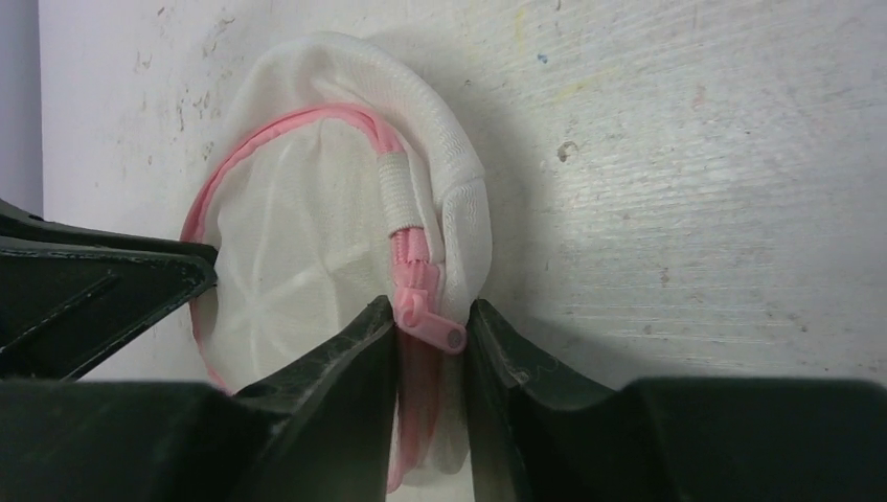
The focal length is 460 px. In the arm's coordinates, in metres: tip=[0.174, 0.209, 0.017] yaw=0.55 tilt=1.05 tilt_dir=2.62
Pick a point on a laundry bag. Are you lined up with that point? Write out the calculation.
Laundry bag: pixel (340, 213)
Spot straight below the gripper: (457, 302)
Offset right in the picture ≈ -0.042 m
Offset up in the picture ≈ 0.031 m
Picture right, in the arm's axes = (cos(yaw), sin(yaw)) = (cos(0.55), sin(0.55)) = (0.853, 0.523)
Picture up, in the arm's axes = (-sin(yaw), cos(yaw)) = (-0.523, 0.853)
Move = offset right · picture right + offset up · picture up = -0.042 · (0.853, 0.523) + 0.031 · (-0.523, 0.853) = (-0.052, 0.004) m
Target = tip + move = (0.174, 0.209) + (-0.052, 0.004) = (0.122, 0.213) m
Distance to move = √((-0.052)² + 0.004²) = 0.052 m
Lined up (within 0.02 m)? 0.052 ≥ 0.02, so no
